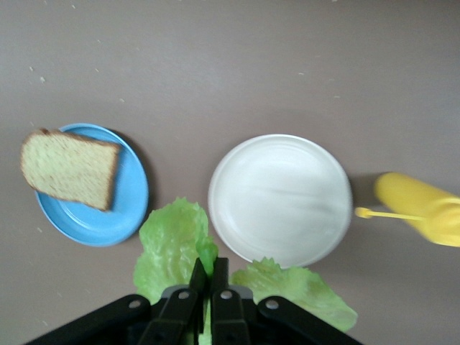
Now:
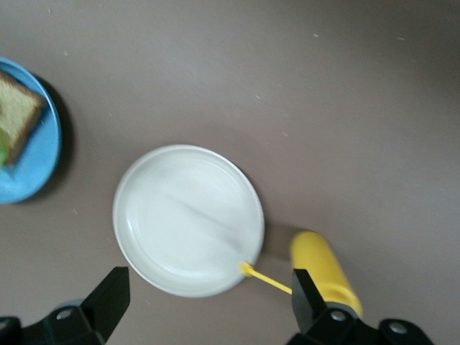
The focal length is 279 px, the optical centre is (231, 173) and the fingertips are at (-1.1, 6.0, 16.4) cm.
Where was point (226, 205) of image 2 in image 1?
[306, 177]
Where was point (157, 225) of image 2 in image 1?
[250, 217]
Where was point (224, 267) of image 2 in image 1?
[322, 232]
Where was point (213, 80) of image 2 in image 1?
[256, 74]
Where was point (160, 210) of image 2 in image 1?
[249, 203]
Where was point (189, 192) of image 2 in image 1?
[269, 177]
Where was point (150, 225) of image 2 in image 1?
[245, 219]
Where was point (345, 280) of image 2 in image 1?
[449, 193]
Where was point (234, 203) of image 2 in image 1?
[312, 172]
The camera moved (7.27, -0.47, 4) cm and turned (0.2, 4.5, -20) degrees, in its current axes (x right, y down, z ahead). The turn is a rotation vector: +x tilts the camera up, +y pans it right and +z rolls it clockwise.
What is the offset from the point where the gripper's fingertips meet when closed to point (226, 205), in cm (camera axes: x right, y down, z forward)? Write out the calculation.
Same point in image 1: (306, 177)
Lens distortion: small
With the camera's turn undone = (306, 177) rotated by (-0.2, -4.5, 20) degrees = (277, 199)
Disparity in x = 277 − 226 = 51 px
Pixels from centre = 277 − 231 = 46 px
Depth = (focal length × move right − pixels from centre × move ahead) / disparity = (279 × 7.27 − 46 × 4) / 51 = (2028.33 − 184) / 51 = 1844.33 / 51 = 36.2 cm
Right of the camera = (x − centre x) × depth / focal length = (226 − 231) × 36.2 / 279 = -0.6 cm
Down from the camera = (y − centre y) × depth / focal length = (205 − 173) × 36.2 / 279 = 4.2 cm
From the fingertips = (right, down, depth) − fingertips = (-0.6, 4.2, 36.2) − (-1.1, 6.0, 16.4) = (0.5, -1.8, 19.8) cm
If I closed now, would that point be between the fingertips? no
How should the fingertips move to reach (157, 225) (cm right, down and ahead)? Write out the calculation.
Same point in image 1: (250, 217)
Lens distortion: small
With the camera's turn undone = (250, 217) rotated by (-0.2, -4.5, 20) degrees = (212, 218)
Disparity in x = 212 − 157 = 55 px
Pixels from centre = 212 − 231 = -19 px
Depth = (focal length × move right − pixels from centre × move ahead) / disparity = (279 × 7.27 − (-19) × 4) / 55 = (2028.33 − (-76)) / 55 = 2104.33 / 55 = 38.3 cm
Right of the camera = (x − centre x) × depth / focal length = (157 − 231) × 38.3 / 279 = -10.2 cm
Down from the camera = (y − centre y) × depth / focal length = (225 − 173) × 38.3 / 279 = 7.1 cm
From the fingertips = (right, down, depth) − fingertips = (-10.2, 7.1, 38.3) − (-1.1, 6.0, 16.4) = (-9.1, 1.1, 21.9) cm
If I closed now, would that point be between the fingertips? no
